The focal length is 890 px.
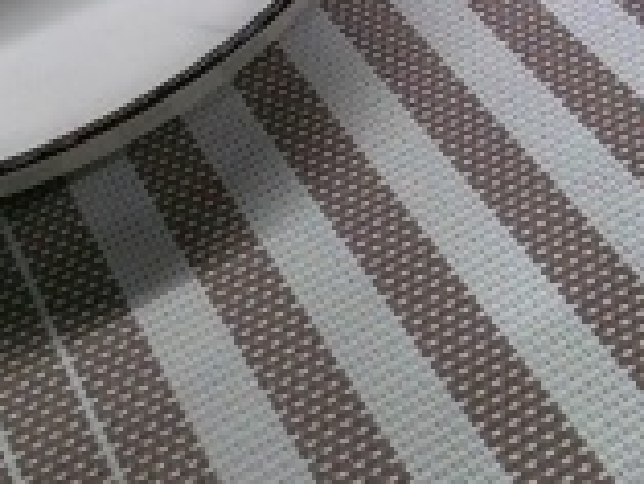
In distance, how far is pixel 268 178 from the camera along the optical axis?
146 mm

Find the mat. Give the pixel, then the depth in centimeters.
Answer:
(375, 285), 13.7 centimeters

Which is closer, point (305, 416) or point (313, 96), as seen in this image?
point (305, 416)

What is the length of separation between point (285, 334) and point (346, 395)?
0.01 metres

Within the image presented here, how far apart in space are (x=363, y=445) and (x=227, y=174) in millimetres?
49

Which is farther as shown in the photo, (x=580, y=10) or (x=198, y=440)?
(x=580, y=10)

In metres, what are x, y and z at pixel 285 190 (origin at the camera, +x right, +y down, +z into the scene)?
(-0.006, -0.009, 0.145)

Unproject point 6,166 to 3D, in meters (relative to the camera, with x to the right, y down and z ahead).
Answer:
(-0.040, -0.010, 0.110)

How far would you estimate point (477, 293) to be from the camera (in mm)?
136

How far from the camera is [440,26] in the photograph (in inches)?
6.29

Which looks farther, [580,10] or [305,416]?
[580,10]

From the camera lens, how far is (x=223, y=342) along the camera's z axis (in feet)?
0.44

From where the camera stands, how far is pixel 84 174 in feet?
0.48

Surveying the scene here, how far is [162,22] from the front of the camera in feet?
0.50

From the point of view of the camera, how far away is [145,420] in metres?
0.13

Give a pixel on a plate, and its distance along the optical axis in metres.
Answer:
[10, 14], 0.156 metres

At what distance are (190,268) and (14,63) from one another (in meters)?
0.05

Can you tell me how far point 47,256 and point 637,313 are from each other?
9.0 centimetres

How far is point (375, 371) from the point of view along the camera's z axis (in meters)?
0.13
